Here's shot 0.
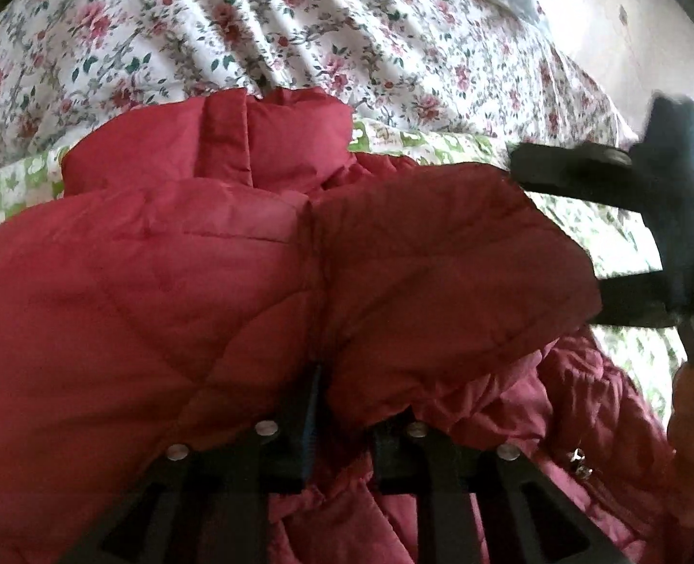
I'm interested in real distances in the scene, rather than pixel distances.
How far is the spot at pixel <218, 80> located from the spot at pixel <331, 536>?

0.353 m

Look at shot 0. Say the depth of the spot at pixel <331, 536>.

0.089 m

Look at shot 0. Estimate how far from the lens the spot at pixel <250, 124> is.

0.205 m

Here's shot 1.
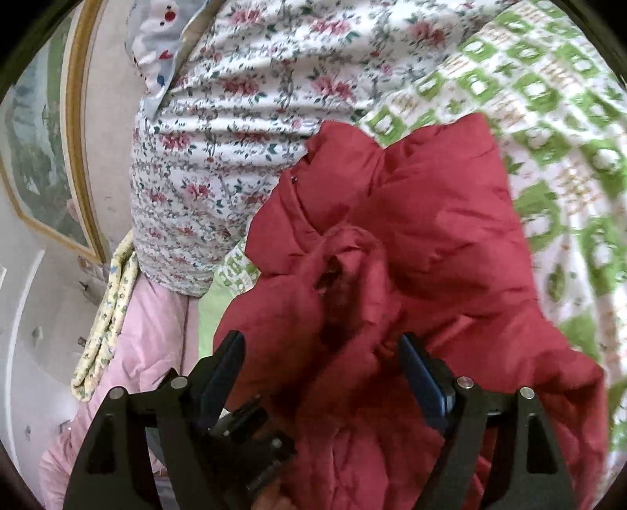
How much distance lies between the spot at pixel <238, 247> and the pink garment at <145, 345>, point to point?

0.469 m

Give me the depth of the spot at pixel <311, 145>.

0.264 m

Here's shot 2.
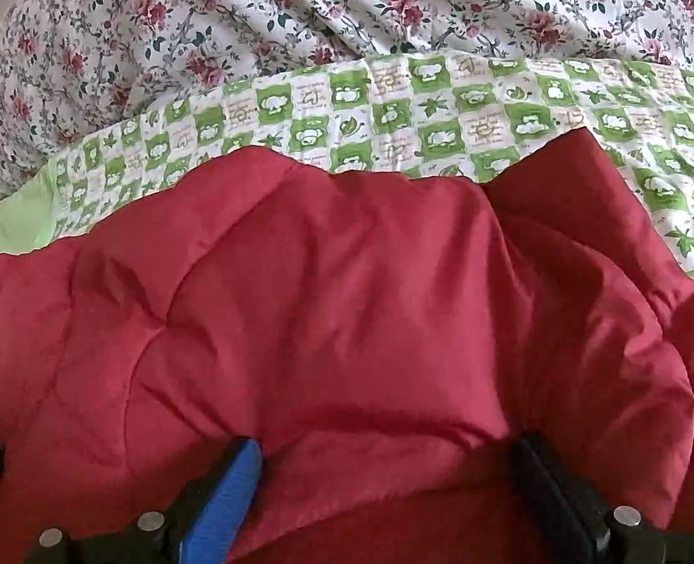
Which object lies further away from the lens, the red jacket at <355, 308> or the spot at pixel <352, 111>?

The spot at pixel <352, 111>

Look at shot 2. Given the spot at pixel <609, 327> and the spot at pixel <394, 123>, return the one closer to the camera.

The spot at pixel <609, 327>

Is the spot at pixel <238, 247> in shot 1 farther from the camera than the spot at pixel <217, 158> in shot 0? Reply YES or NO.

YES

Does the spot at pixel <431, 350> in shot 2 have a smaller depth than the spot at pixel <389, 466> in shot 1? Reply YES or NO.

YES

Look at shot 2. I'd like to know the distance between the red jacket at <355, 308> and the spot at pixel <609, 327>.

0.073 m

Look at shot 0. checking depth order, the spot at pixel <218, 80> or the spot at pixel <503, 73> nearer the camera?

The spot at pixel <218, 80>

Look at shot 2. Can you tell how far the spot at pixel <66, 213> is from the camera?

0.452 m

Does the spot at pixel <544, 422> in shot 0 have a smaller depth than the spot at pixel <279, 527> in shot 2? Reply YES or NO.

NO

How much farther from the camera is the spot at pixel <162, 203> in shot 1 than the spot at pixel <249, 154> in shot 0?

0.193 m

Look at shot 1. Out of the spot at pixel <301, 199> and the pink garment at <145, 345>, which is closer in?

The spot at pixel <301, 199>

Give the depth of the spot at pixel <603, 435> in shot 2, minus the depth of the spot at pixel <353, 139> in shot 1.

-0.143 m

